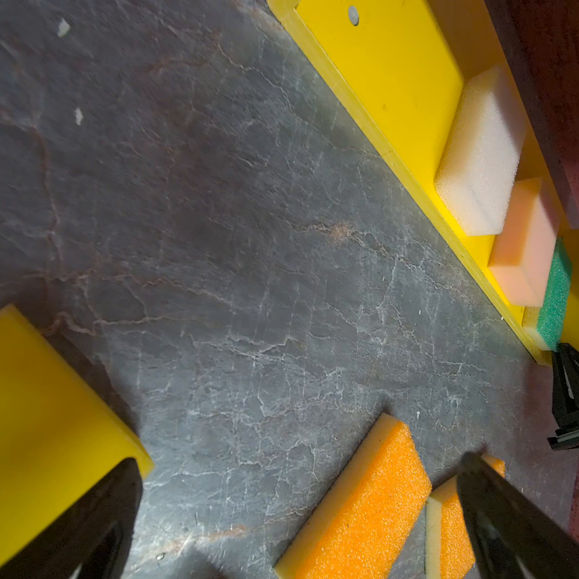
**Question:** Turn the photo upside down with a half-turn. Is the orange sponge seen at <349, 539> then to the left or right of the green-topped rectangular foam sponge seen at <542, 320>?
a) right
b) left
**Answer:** a) right

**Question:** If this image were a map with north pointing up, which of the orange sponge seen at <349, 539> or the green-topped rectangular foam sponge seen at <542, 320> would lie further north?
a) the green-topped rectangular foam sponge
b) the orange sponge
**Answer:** a) the green-topped rectangular foam sponge

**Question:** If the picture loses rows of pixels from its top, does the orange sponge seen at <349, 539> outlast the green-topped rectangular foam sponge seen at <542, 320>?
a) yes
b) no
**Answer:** a) yes

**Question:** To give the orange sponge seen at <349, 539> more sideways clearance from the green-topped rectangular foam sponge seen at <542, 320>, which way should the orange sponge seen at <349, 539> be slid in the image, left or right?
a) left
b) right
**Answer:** a) left

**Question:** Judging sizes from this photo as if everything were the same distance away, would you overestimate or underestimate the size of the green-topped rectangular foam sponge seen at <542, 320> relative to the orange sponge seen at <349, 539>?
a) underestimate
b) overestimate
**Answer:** a) underestimate

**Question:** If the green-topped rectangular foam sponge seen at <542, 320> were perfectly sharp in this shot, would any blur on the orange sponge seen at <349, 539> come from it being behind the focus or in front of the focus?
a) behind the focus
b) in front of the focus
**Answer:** b) in front of the focus

